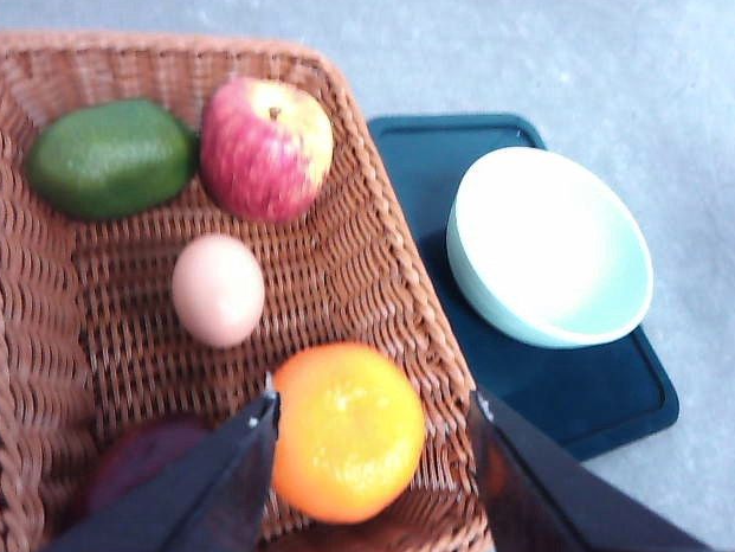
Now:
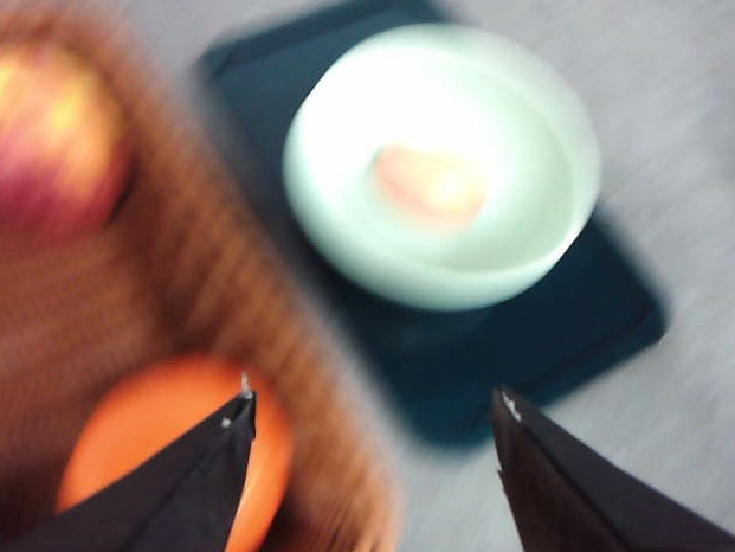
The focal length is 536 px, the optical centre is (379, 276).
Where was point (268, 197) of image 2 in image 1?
hidden
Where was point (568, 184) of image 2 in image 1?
[629, 285]
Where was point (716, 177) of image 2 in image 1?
[713, 314]
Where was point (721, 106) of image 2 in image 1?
[718, 264]
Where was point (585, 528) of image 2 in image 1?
on the gripper
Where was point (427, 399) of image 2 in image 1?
hidden
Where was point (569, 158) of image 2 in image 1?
[630, 267]
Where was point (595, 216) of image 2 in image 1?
hidden
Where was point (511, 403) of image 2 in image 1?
on the gripper
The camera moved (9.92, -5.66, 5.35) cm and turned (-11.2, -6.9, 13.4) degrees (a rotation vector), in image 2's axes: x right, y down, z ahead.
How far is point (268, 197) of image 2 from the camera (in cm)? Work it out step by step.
Match in image 1: hidden, so can't triangulate
Depth ~ 29.6 cm
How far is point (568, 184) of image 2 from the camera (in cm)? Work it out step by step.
Match in image 1: (629, 285)
Lens distortion: small
Corrected for the turn = (629, 285) rotated by (11.2, 6.9, -13.4) degrees = (703, 104)
Parallax in x = 703 - 568 = 135 px
Pixels from centre = 703 - 379 = 324 px
Depth = (focal length * move right - pixels from centre * move ahead) / parallax = (536 * 9.92 - 324 * 5.35) / 135 = (5317.12 - 1733.4) / 135 = 3583.72 / 135 = 26.5 cm
